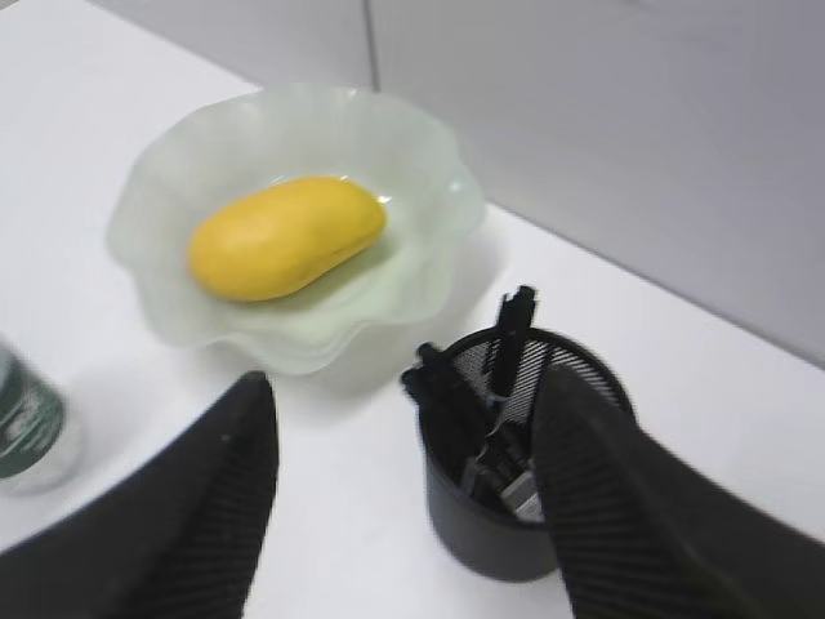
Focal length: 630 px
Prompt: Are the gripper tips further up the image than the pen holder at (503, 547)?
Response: yes

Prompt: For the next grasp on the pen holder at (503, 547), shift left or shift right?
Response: right

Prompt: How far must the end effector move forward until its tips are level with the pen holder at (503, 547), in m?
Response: 0.078

